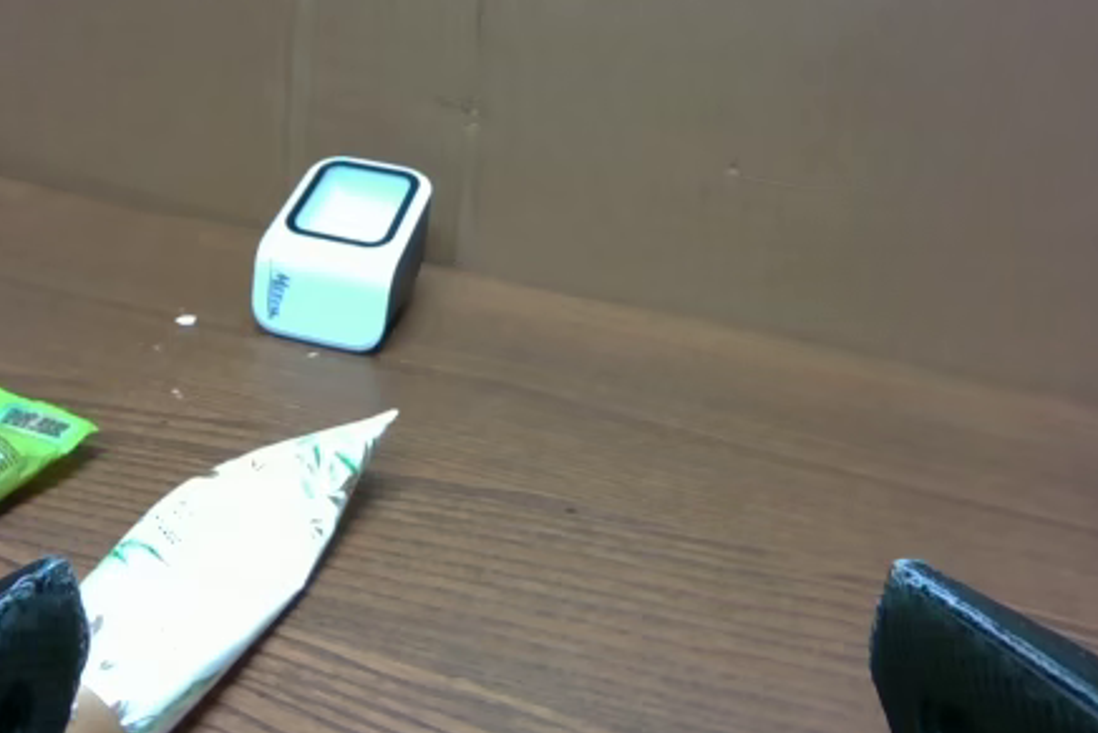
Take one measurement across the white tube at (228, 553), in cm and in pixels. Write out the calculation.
Real size ≈ 6.0 cm
Edge pixels: (168, 497), (284, 605)
Apparent size = √((284 − 168)² + (605 − 497)²) = 158 px
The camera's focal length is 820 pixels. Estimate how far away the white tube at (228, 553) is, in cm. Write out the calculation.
Distance from the camera = focal length × real size ÷ apparent size = 820 × 6.0 ÷ 158 = 31.1 cm
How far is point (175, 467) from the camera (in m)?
0.397
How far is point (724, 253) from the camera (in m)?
0.610
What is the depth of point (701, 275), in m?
0.621
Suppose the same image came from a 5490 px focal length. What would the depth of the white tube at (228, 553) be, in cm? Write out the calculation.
Distance from the camera = focal length × real size ÷ apparent size = 5490 × 6.0 ÷ 158 = 208.5 cm
